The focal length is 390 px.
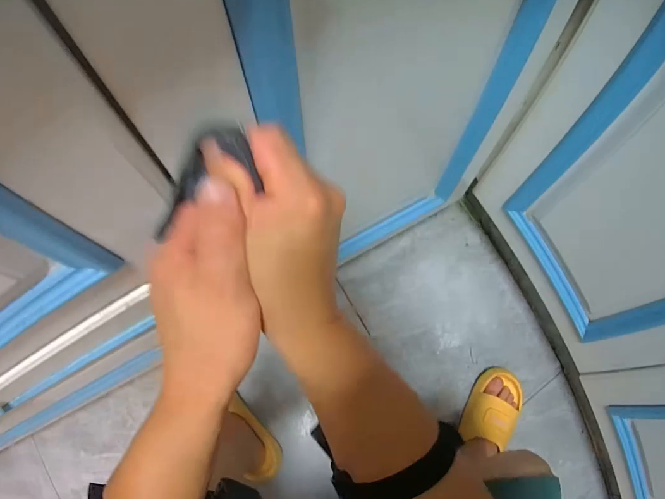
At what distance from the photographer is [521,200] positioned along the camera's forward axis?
1.833 feet

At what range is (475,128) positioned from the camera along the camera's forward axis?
1.348 ft

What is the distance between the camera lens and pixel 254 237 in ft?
0.64

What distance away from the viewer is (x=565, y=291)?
533 millimetres

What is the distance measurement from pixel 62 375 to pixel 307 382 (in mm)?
342

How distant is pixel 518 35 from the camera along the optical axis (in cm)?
27.6

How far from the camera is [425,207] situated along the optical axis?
1.909ft

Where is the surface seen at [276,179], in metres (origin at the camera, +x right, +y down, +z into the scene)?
(-0.028, -0.035, 0.191)

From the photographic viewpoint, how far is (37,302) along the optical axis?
214 millimetres

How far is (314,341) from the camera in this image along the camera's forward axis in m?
0.21

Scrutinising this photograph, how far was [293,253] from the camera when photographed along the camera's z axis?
19.6cm

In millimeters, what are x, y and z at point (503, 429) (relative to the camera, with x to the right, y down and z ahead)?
(321, 312, 598)

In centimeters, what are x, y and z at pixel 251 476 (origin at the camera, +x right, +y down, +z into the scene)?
(-13.2, 39.6, 58.1)
